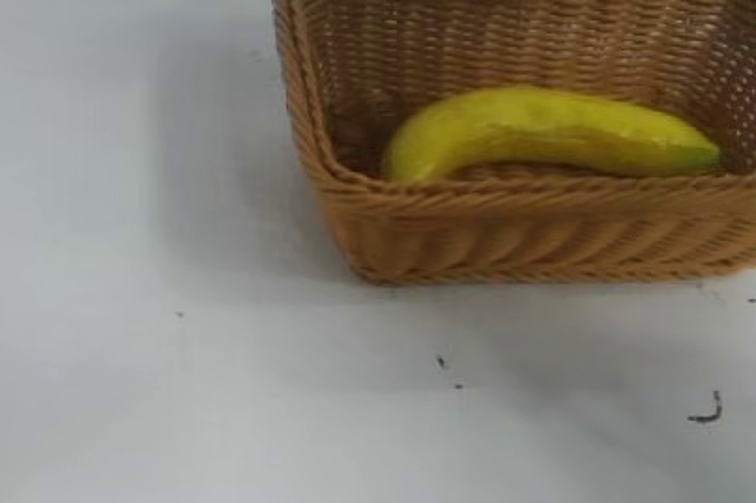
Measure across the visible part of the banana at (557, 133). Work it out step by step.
Physical size ≈ 14.2 cm
Edge pixels: (392, 138), (697, 129)
Apparent size = √((697 − 392)² + (138 − 129)²) = 305 px
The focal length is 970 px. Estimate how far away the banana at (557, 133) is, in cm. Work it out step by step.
Distance = focal length × physical size ÷ apparent size = 970 × 14.2 ÷ 305 = 45.2 cm
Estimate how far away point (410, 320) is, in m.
0.42
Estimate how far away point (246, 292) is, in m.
0.43
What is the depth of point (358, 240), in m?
0.39
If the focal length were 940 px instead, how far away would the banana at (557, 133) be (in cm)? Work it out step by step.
Distance = focal length × physical size ÷ apparent size = 940 × 14.2 ÷ 305 = 43.8 cm
